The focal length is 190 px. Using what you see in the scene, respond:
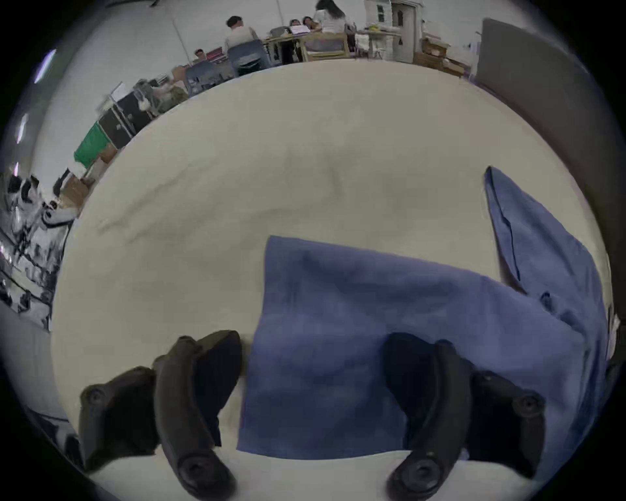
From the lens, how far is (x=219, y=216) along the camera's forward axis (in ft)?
0.431

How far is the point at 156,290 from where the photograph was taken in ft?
0.373

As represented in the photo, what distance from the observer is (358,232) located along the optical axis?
0.371ft

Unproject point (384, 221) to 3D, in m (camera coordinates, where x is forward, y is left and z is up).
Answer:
(0.113, -0.046, 0.019)

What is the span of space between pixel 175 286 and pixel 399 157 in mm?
215

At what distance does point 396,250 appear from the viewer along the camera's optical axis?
0.363ft

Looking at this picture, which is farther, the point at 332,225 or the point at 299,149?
the point at 299,149

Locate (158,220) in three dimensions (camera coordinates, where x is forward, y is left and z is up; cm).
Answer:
(14.3, 15.7, 3.1)

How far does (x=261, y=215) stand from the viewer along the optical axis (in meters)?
0.126

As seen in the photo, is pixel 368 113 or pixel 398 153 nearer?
pixel 398 153

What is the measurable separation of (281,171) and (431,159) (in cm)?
14.1

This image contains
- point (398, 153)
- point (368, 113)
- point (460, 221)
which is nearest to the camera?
point (460, 221)

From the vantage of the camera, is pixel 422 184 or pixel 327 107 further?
pixel 327 107

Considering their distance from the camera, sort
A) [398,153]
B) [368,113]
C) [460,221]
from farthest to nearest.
[368,113] → [398,153] → [460,221]

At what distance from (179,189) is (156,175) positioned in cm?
9.4

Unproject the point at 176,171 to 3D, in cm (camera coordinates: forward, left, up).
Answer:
(18.1, 17.6, 10.2)

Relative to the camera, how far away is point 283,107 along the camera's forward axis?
21.0cm

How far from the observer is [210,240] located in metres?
0.122

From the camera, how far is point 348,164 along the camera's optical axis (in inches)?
5.55

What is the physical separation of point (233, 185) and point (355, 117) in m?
0.161

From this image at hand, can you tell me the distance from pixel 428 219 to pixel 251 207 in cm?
12.8

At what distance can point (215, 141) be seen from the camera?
0.641 ft

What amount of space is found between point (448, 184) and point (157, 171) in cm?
36.0
